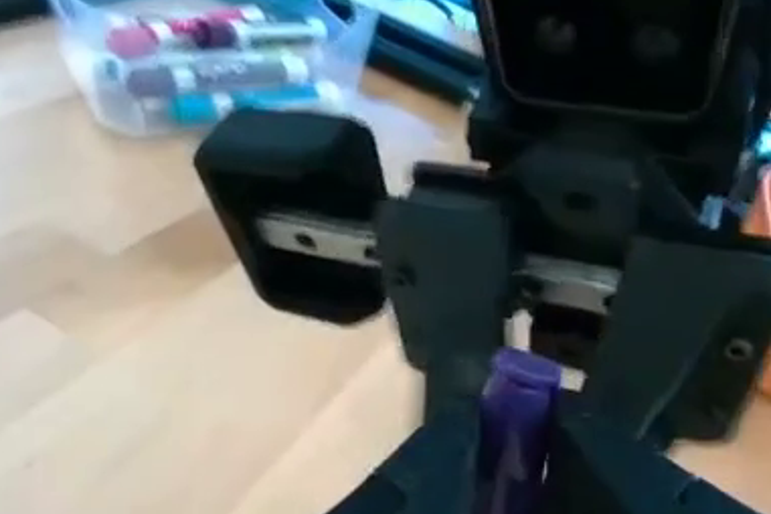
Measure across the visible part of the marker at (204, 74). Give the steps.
Physical size ≈ 12.1 cm
Endpoints: (126, 82), (308, 65)
Size in pixels = √((308 − 126)² + (82 − 65)²) = 183 px
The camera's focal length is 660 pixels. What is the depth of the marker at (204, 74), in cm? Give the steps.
Depth = focal length × physical size ÷ size in pixels = 660 × 12.1 ÷ 183 = 43.6 cm
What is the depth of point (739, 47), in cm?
13.0
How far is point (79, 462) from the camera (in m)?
0.251
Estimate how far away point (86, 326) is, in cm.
29.8
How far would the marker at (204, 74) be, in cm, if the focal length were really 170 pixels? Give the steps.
Depth = focal length × physical size ÷ size in pixels = 170 × 12.1 ÷ 183 = 11.2 cm
